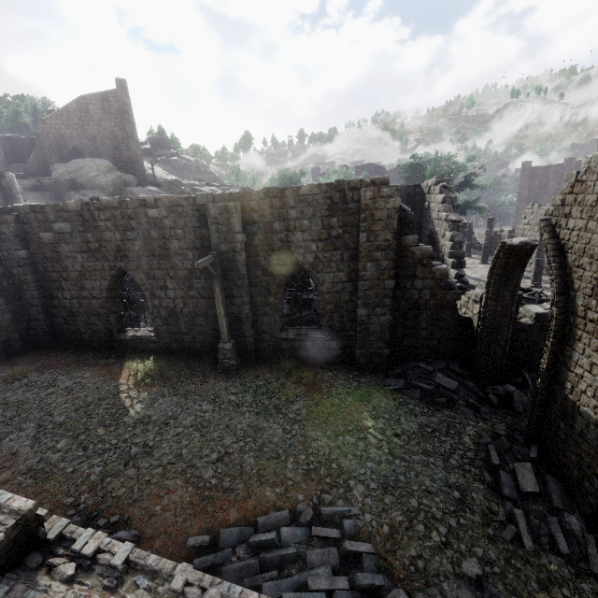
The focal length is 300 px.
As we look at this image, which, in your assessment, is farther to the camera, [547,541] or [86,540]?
[547,541]

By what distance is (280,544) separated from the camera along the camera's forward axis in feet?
19.5

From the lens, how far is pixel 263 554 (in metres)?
5.70

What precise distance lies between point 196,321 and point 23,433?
629cm

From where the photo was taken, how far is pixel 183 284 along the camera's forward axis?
491 inches

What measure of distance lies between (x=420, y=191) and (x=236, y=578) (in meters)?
20.0

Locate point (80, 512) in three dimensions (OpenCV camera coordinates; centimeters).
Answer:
(-486, 475, 666)

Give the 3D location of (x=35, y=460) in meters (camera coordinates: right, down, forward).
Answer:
(-6.97, 4.27, 7.92)

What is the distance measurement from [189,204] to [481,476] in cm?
1255

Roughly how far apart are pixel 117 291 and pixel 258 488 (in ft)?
34.2

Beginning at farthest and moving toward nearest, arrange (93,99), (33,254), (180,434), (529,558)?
(93,99) > (33,254) > (180,434) > (529,558)

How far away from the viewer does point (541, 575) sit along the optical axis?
5.79m

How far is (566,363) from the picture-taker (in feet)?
22.9

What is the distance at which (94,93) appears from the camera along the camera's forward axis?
37469 mm

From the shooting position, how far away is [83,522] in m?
6.33

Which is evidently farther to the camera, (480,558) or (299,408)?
(299,408)

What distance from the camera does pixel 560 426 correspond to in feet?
23.7

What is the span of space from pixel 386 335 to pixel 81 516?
1030 centimetres

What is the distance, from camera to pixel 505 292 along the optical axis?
9.94m

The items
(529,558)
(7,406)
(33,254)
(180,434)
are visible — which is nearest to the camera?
(529,558)

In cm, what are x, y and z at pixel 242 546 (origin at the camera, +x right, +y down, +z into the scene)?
(-115, 505, 611)

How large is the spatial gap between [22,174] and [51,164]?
3685 mm

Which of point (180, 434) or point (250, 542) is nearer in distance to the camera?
point (250, 542)
